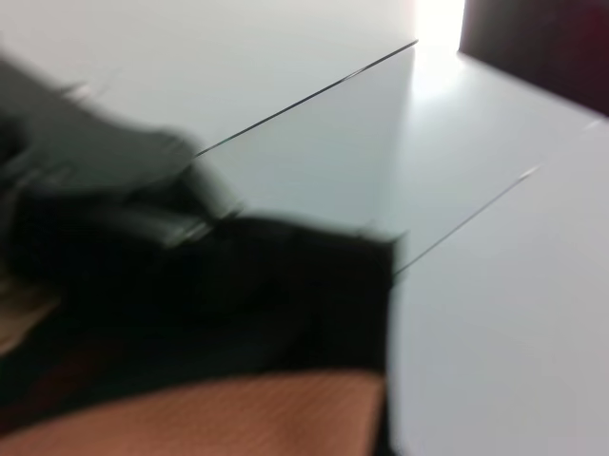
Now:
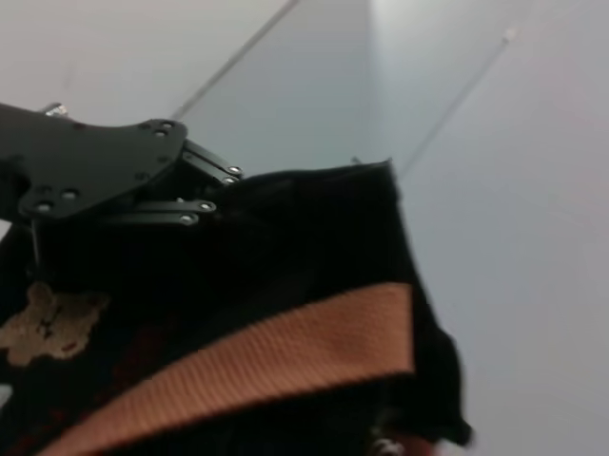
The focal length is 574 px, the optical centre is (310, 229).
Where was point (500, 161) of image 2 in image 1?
[496, 297]
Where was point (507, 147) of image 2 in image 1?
[506, 285]
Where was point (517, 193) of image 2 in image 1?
[506, 333]
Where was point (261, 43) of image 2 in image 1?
[293, 119]
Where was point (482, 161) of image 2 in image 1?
[479, 291]
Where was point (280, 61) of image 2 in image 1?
[306, 140]
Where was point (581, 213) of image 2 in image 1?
[567, 372]
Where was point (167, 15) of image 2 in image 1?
[213, 68]
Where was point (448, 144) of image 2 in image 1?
[449, 265]
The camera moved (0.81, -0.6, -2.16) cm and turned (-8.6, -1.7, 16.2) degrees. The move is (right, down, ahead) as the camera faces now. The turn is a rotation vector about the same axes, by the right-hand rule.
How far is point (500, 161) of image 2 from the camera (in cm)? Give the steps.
In image 1: (496, 297)
Lens distortion: small
Without the rotation = (496, 297) rotated by (8.6, 1.7, -16.2) degrees = (514, 154)
Parallax in x = 514 - 500 = 14 px
Pixels from centre = 514 - 310 = 204 px
Depth = (focal length * move right - pixels from centre * move ahead) / parallax = (574 * 0.81 - 204 * (-2.16)) / 14 = (464.94 - (-440.64)) / 14 = 905.58 / 14 = 64.7 cm
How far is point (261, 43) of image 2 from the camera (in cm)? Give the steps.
In image 1: (293, 119)
Lens distortion: small
Without the rotation = (293, 119) rotated by (8.6, 1.7, -16.2) degrees = (266, 35)
Parallax in y = 35 - 43 = -8 px, too small to triangulate
Depth: about 91.1 cm
